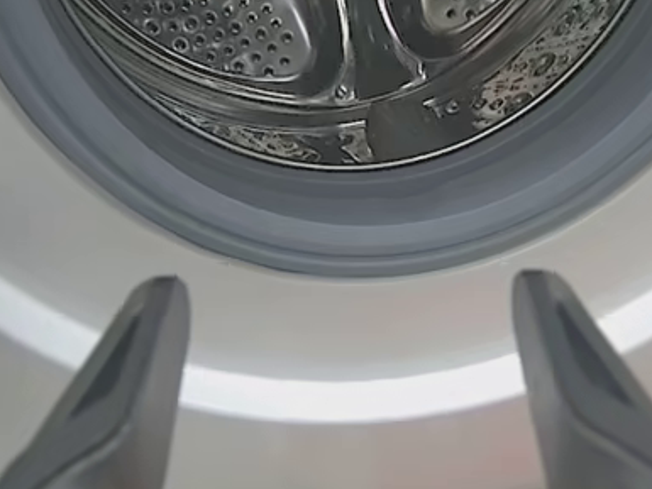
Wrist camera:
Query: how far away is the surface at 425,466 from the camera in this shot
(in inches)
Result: 16.6 in
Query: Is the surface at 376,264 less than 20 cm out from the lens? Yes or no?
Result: No
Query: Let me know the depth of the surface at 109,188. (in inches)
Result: 13.1 in
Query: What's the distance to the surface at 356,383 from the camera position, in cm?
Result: 39.1 cm
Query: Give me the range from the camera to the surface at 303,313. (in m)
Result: 0.374 m
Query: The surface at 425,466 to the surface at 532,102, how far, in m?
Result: 0.188 m
